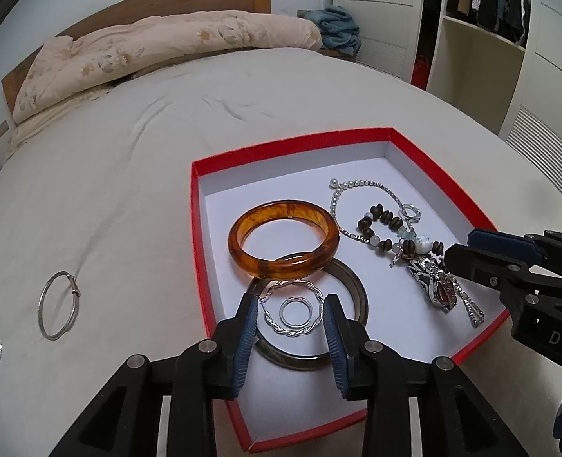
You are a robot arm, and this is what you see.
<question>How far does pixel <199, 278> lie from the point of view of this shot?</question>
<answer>122 millimeters</answer>
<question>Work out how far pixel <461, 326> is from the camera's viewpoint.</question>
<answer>123 millimeters</answer>
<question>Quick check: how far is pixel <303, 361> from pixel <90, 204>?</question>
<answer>286 millimeters</answer>
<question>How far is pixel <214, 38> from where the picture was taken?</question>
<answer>784 millimeters</answer>
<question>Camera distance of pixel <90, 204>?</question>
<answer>225 millimeters</answer>
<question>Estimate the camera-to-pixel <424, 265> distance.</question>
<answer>146 millimeters</answer>
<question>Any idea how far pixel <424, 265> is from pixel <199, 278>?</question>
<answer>145 millimeters</answer>
